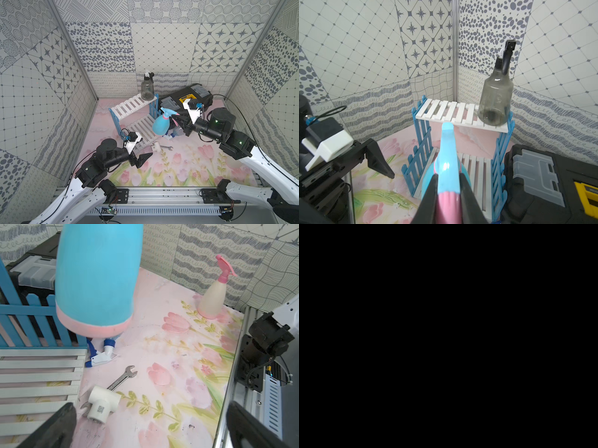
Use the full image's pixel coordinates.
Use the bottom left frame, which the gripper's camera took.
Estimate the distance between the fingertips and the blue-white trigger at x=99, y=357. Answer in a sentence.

The Euclidean distance from the gripper fingertips to the blue-white trigger at x=99, y=357 is 34.3 cm.

